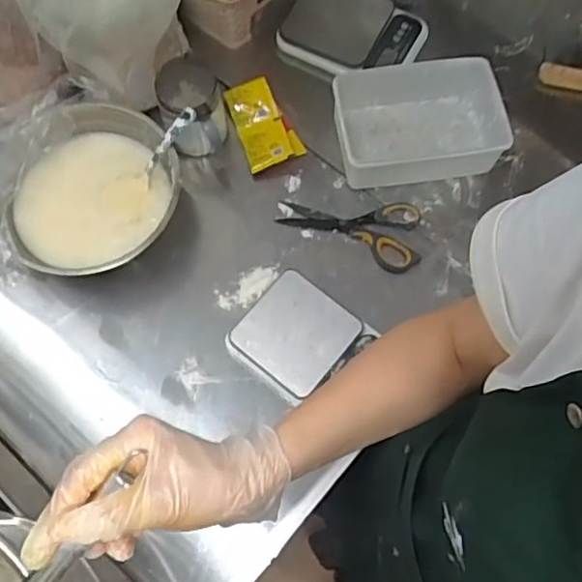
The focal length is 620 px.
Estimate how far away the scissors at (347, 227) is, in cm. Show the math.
Edges: (275, 221), (417, 225)
Actual span parallel to the image plane ~ 19.0 cm
Apparent span = sqrt((417 - 275)**2 + (225 - 221)**2) = 142 px
Distance = focal length * actual span / apparent span = 620 * 19.0 / 142 = 83.0 cm
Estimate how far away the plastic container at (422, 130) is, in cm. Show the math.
Edges: (336, 133), (506, 110)
Actual span parallel to the image plane ~ 23.0 cm
Apparent span = sqrt((506 - 336)**2 + (133 - 110)**2) = 172 px
Distance = focal length * actual span / apparent span = 620 * 23.0 / 172 = 82.9 cm
